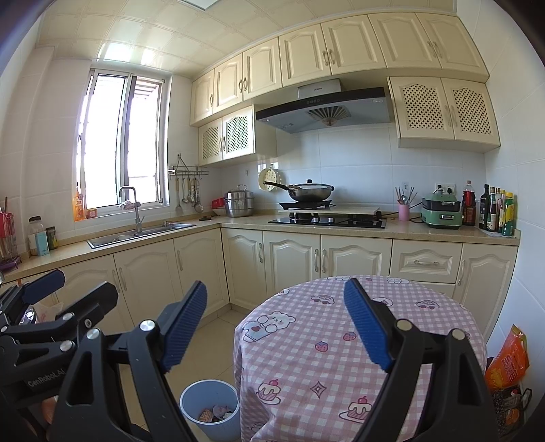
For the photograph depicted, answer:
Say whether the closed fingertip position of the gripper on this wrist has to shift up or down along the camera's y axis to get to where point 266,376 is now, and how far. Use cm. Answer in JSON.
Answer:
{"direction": "down", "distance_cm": 21.4}

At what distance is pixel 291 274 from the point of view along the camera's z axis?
132.1cm

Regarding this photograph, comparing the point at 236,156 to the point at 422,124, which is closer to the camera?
the point at 422,124

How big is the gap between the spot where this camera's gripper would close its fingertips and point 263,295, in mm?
1438

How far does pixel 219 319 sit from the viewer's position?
1568 millimetres

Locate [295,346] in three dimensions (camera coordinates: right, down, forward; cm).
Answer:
(4.1, 23.5, 36.5)

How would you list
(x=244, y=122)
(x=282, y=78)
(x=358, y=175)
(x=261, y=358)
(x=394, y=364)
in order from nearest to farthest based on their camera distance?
(x=394, y=364)
(x=261, y=358)
(x=282, y=78)
(x=358, y=175)
(x=244, y=122)

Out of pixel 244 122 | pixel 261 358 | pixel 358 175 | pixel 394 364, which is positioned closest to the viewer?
pixel 394 364

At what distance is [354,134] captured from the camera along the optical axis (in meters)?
1.465

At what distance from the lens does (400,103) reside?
966 millimetres

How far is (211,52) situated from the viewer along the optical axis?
1340mm

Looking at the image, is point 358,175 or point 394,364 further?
point 358,175

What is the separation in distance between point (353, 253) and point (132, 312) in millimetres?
1343

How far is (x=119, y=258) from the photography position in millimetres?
925

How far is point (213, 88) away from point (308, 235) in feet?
5.384

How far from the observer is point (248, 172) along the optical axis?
6.819 feet

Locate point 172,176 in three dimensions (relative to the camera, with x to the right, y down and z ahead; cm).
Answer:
(-96.7, -48.2, 179.2)

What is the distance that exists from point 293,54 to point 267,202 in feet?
4.481

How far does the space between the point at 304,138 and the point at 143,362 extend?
1871mm

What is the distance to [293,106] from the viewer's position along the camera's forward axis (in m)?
1.183

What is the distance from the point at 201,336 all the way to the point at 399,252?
4.639 feet

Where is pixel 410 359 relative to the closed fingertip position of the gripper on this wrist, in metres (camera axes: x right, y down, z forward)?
(0.050, 0.013, -0.074)

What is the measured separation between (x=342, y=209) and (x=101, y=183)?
1911 millimetres

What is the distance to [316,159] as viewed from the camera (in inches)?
66.17

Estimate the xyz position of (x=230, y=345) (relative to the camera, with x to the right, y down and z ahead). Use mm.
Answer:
(-305, 812, 1257)

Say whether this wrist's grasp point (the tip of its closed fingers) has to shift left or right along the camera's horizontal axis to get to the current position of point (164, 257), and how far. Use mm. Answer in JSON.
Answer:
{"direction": "left", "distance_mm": 696}

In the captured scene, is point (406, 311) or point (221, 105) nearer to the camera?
point (406, 311)
